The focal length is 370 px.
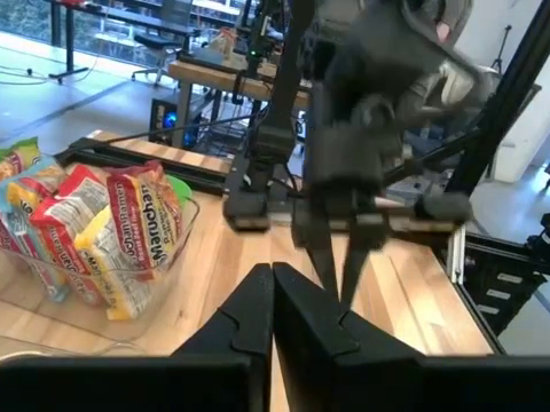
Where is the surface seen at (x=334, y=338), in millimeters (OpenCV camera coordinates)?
(10, 22, 63)

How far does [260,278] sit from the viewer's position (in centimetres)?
9.0

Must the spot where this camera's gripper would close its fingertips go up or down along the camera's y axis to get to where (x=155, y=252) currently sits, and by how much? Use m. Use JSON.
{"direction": "down", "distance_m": 0.027}

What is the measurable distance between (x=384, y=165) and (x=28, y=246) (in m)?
0.37

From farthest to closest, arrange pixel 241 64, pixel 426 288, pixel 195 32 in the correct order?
pixel 195 32 → pixel 241 64 → pixel 426 288

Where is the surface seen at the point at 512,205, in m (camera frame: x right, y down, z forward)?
(2.267, -0.004, 3.750)

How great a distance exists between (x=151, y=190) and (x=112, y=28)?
4.61 m

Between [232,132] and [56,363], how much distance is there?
2.97m

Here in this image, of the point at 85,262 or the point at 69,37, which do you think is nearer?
the point at 85,262

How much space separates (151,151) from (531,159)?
418.0 centimetres

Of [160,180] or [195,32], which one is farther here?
[195,32]

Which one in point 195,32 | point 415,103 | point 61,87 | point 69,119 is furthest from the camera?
point 195,32

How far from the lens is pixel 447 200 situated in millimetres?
276

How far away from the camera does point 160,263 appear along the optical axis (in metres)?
0.38

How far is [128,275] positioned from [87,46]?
4.80 metres

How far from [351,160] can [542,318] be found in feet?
8.39

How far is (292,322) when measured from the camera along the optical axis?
78 mm

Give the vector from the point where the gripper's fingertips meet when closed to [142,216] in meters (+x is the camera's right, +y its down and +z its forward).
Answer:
(-0.134, -0.009, 0.253)

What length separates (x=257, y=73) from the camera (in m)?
2.00

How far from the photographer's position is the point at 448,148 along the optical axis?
66.9cm

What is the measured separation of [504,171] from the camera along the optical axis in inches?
155.86

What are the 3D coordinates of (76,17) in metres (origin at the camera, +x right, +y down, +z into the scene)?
(-2.294, -2.176, 4.073)

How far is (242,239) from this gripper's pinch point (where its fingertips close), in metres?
0.51

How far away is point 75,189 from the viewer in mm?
408

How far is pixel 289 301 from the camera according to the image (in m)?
0.08

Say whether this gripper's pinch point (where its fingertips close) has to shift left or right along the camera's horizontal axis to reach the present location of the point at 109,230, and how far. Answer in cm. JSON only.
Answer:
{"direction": "left", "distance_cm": 17.4}
